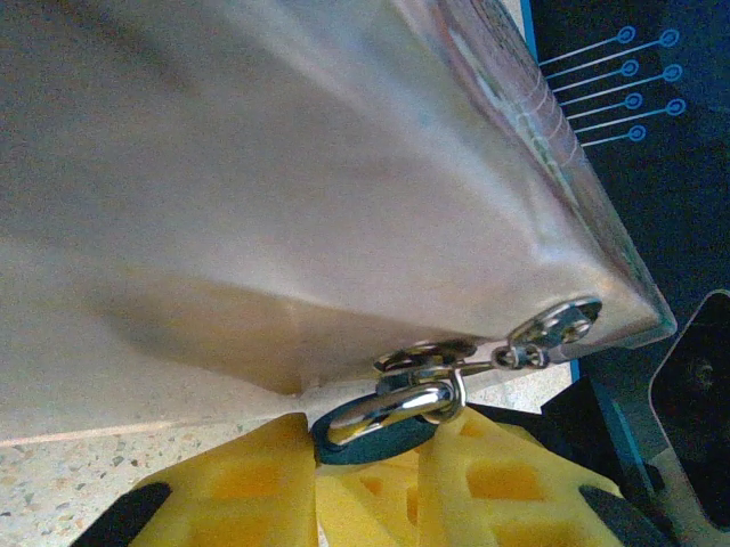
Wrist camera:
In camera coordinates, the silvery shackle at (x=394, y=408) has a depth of 6.8 cm.
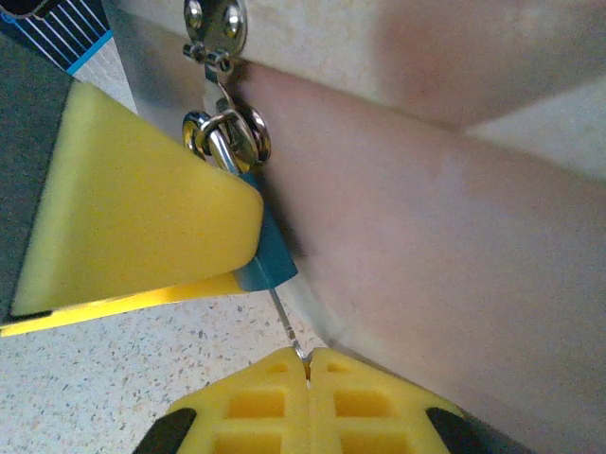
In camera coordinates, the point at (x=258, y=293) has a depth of 20.9 cm.
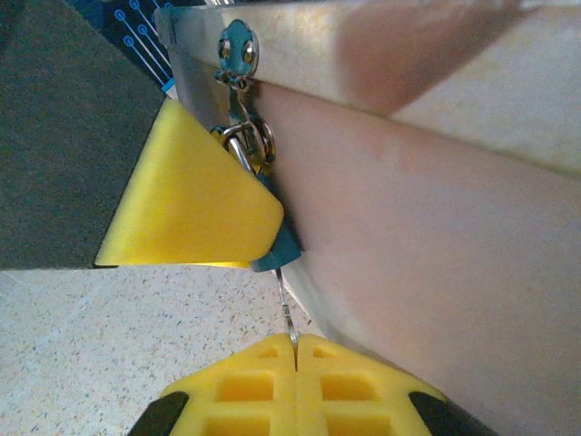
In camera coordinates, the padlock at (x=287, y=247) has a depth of 9.4 cm.
